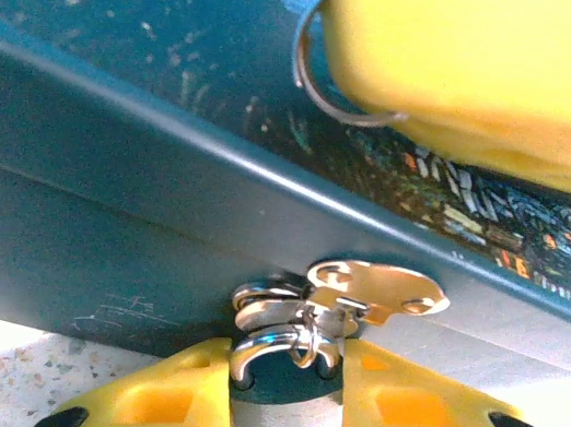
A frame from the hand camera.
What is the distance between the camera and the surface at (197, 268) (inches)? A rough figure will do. Its depth is about 3in.
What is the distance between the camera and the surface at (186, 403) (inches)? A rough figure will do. Its depth is about 3in.
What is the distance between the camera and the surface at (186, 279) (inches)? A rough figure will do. Its depth is about 3in.
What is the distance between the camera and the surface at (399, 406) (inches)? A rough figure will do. Its depth is about 3in.
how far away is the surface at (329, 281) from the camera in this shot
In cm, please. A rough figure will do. It's roughly 6cm from the lens.
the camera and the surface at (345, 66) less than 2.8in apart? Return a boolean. true
